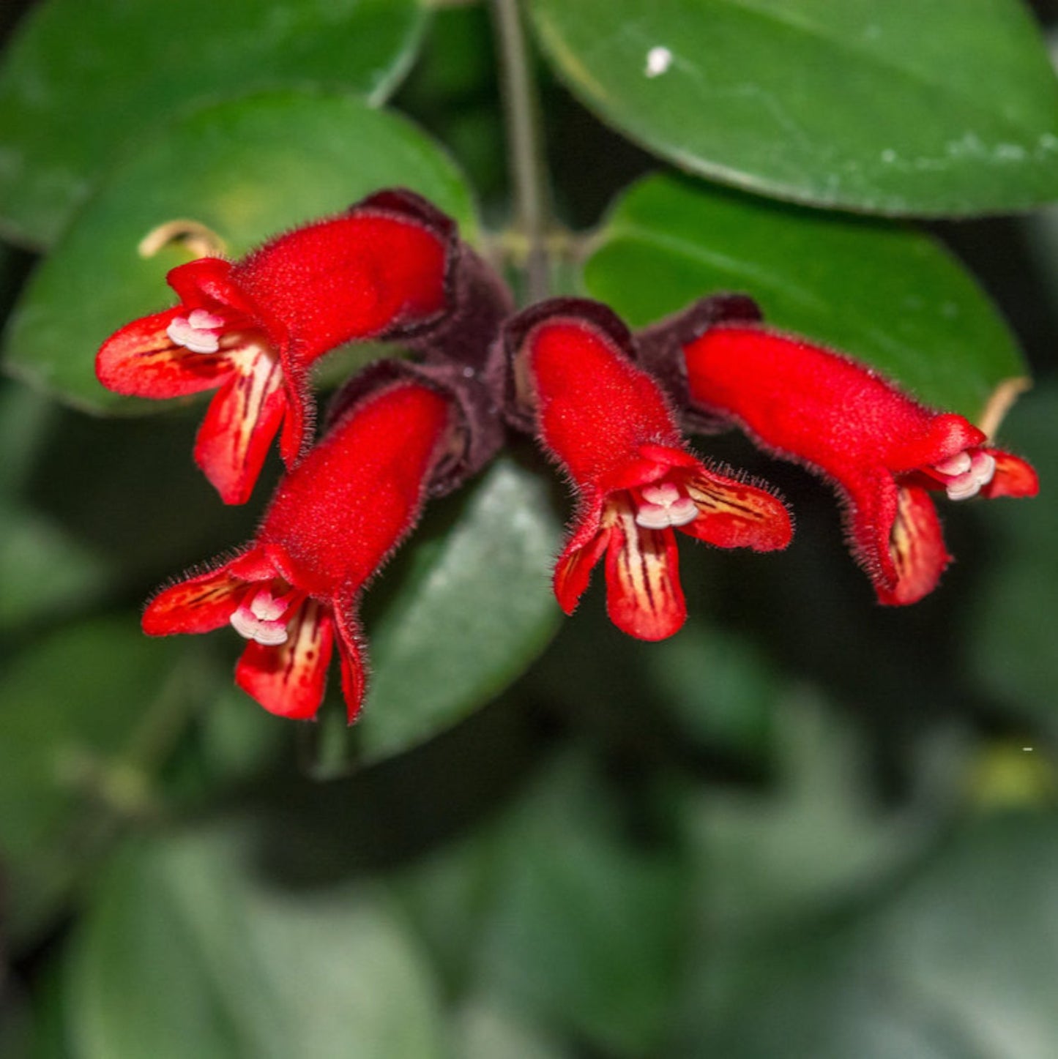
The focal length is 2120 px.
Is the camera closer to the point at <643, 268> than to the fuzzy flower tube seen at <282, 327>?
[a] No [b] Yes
[a] No
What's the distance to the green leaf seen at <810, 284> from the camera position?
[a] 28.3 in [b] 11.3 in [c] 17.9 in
[b] 11.3 in
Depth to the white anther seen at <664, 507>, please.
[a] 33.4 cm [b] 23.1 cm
[b] 23.1 cm
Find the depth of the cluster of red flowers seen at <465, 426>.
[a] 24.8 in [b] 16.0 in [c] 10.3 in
[c] 10.3 in
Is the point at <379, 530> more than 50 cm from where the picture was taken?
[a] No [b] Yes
[a] No
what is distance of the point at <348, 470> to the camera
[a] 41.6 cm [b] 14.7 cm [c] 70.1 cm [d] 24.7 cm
[d] 24.7 cm
